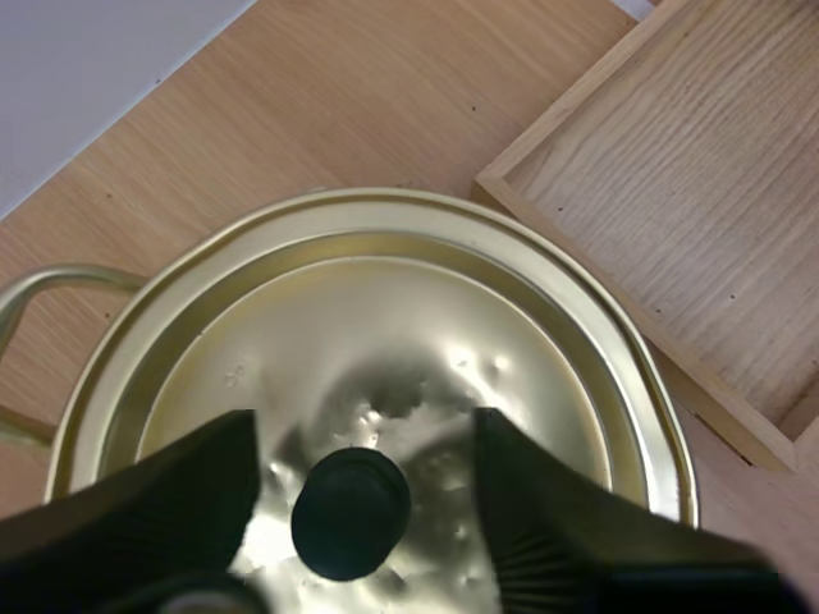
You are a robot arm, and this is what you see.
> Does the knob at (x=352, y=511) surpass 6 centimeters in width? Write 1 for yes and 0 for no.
0
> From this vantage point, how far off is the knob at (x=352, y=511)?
4.1 inches
